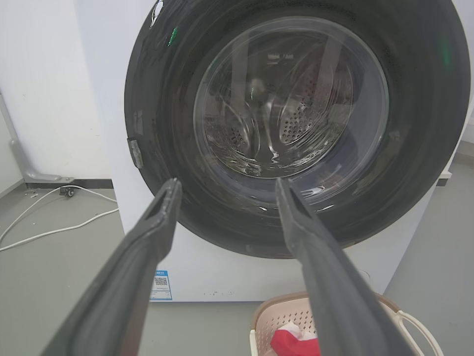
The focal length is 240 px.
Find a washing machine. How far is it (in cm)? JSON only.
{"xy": [306, 90], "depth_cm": 41.7}
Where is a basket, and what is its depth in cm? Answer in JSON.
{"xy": [287, 308], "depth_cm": 50.2}
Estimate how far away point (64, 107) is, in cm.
94.2
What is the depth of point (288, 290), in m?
0.594
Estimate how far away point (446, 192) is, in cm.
107.5
